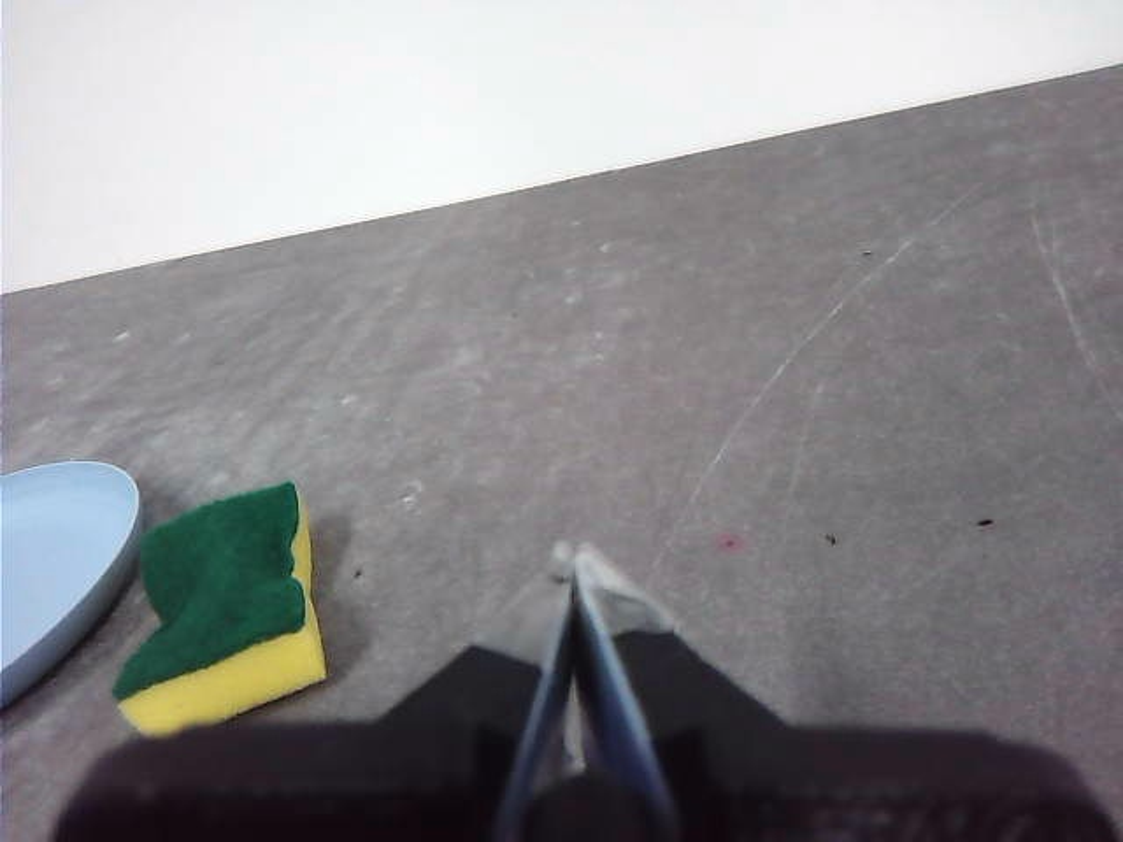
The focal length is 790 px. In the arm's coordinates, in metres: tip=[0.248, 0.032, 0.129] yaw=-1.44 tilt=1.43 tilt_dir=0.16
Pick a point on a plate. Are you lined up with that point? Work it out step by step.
Plate: at (62, 551)
Spot straight below the gripper: below the image
Gap right in the image ≈ -0.286 m
Gap up in the image ≈ 0.210 m
Image right, in the arm's axes = (cos(yaw), sin(yaw)) = (cos(-1.44), sin(-1.44)) = (0.130, -0.991)
Image up, in the arm's axes = (-sin(yaw), cos(yaw)) = (0.991, 0.130)
Move = gap right * image right + gap up * image up = -0.286 * (0.130, -0.991) + 0.210 * (0.991, 0.130) = (0.171, 0.311) m
Goal = tip + move = (0.248, 0.032) + (0.171, 0.311) = (0.419, 0.343) m
Length of the move = sqrt(0.171^2 + 0.311^2) = 0.355 m
Lined up (within 0.02 m)? 0.355 >= 0.02, so no
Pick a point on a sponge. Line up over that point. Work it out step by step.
Sponge: at (225, 609)
Spot straight below the gripper: below the image
Gap right in the image ≈ -0.147 m
Gap up in the image ≈ 0.114 m
Image right, in the arm's axes = (cos(yaw), sin(yaw)) = (cos(-1.44), sin(-1.44)) = (0.130, -0.991)
Image up, in the arm's axes = (-sin(yaw), cos(yaw)) = (0.991, 0.130)
Move = gap right * image right + gap up * image up = -0.147 * (0.130, -0.991) + 0.114 * (0.991, 0.130) = (0.094, 0.160) m
Goal = tip + move = (0.248, 0.032) + (0.094, 0.160) = (0.342, 0.192) m
Length of the move = sqrt(0.094^2 + 0.160^2) = 0.186 m
Lined up before moving (within 0.02 m)? 0.186 >= 0.02, so no
